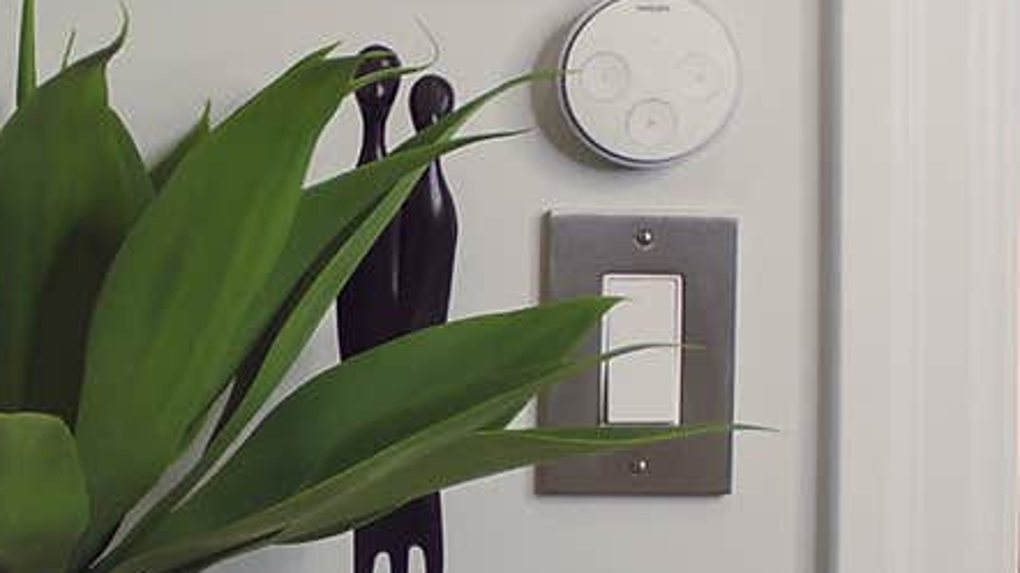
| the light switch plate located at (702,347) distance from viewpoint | 1.20m |
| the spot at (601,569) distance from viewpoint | 1.21m |
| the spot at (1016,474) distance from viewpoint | 1.21m |
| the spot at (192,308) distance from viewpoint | 0.94m |
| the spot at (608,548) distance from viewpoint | 1.21m |
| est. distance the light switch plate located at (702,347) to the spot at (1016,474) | 0.14m |
